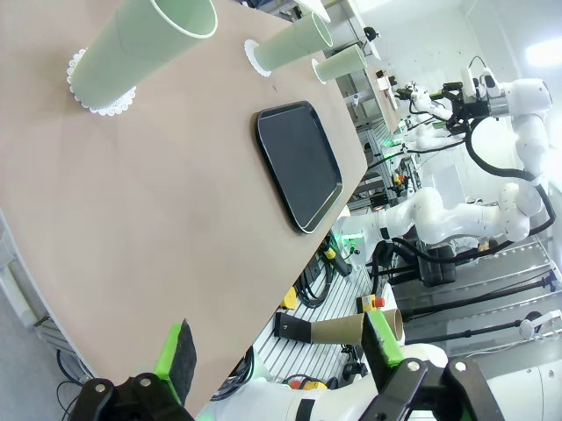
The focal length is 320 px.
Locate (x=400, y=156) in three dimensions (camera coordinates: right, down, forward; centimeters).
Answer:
(108.1, -51.5, 271.5)

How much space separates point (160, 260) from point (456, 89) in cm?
80.7

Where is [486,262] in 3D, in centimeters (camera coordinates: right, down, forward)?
(280.4, 67.2, 370.9)

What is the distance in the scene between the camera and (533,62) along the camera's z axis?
2.479 metres

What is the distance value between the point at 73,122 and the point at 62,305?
7.27 inches

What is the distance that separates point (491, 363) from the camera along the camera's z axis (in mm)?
2513

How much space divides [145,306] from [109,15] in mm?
378

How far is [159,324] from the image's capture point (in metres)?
0.316

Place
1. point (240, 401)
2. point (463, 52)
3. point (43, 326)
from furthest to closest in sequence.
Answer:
point (463, 52), point (43, 326), point (240, 401)

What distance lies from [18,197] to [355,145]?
108.4 centimetres

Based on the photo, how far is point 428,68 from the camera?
3.946 metres

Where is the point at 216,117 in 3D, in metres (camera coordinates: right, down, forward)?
(-0.102, -0.152, 0.485)

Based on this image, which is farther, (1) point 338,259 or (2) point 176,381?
(1) point 338,259

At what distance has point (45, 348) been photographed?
32.79 inches

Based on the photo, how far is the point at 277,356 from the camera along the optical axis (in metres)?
0.693

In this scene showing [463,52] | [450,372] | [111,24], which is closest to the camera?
[450,372]

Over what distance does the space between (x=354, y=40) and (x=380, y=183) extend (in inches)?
84.63

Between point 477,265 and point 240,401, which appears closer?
point 240,401

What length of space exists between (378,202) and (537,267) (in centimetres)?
256.2

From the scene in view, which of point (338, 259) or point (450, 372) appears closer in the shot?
point (450, 372)

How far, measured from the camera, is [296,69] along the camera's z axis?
0.833m

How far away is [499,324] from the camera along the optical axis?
2892 mm

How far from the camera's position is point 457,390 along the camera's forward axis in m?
0.082
